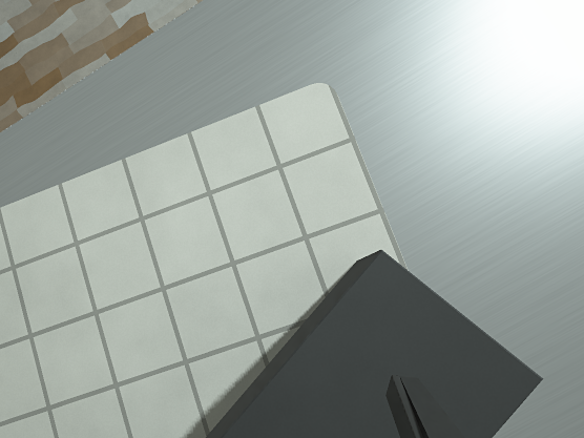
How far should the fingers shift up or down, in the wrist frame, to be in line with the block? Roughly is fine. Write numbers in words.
Forty millimetres down

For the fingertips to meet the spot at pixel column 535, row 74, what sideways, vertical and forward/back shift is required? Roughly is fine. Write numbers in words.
One hundred fifty-nine millimetres to the right, thirty-eight millimetres up, one hundred sixty-four millimetres forward

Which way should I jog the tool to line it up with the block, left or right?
Right

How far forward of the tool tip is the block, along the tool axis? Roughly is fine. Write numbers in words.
Thirty-two millimetres

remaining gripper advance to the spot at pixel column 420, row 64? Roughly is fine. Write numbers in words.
One hundred seventy-six millimetres

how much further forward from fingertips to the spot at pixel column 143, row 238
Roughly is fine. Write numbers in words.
One hundred thirty-nine millimetres

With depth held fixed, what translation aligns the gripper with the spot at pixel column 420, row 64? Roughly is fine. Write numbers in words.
One hundred four millimetres to the right, forty-one millimetres up

